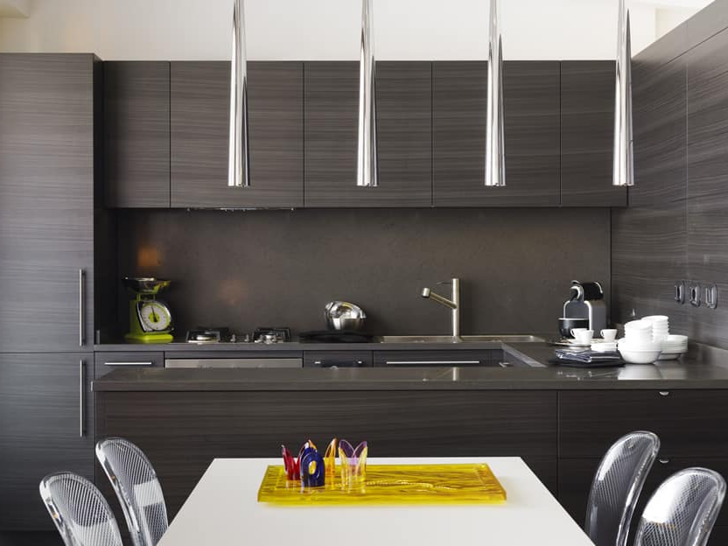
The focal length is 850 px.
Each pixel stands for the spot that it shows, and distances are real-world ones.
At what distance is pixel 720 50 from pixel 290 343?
8.70ft

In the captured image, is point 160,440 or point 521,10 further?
point 521,10

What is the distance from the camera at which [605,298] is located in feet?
17.9

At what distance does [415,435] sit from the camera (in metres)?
3.20

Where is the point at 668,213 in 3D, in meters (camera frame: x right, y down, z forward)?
(1.56, -0.30, 4.38)

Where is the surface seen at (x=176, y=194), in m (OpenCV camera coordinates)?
(-1.09, -0.46, 4.97)

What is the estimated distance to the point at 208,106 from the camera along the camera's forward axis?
16.3ft

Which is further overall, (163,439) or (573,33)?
(573,33)

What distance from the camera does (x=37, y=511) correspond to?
464cm

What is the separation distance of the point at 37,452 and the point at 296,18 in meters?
2.99

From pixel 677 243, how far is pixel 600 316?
787mm

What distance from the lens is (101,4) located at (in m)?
5.26

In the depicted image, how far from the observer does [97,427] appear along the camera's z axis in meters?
3.18

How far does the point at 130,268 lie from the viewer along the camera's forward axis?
5.36m

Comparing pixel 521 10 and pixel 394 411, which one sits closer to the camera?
pixel 394 411

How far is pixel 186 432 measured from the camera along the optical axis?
3.17 meters

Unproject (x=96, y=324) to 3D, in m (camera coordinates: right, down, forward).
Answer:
(-1.49, 0.28, 4.73)

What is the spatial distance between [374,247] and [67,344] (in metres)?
1.93

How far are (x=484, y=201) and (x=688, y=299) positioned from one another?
1363 millimetres

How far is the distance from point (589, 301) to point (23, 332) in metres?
3.17

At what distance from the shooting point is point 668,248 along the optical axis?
14.4 ft
